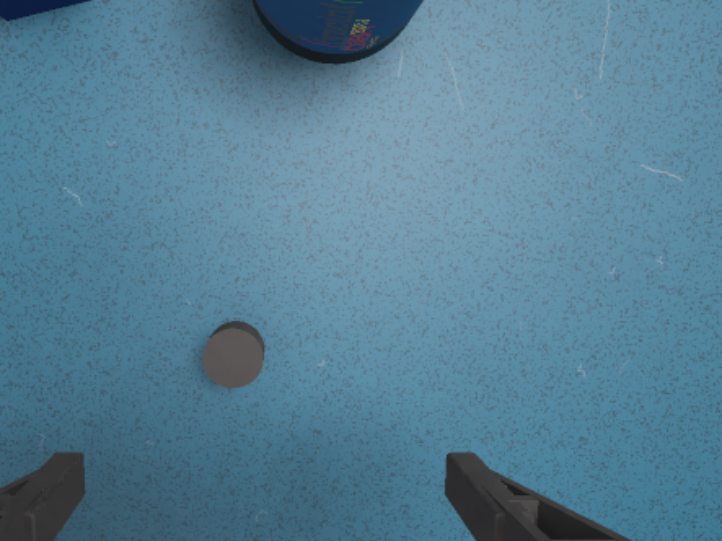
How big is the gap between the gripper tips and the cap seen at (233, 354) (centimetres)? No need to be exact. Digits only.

8

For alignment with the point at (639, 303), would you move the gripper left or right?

right

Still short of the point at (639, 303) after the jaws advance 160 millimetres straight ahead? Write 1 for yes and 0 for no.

0

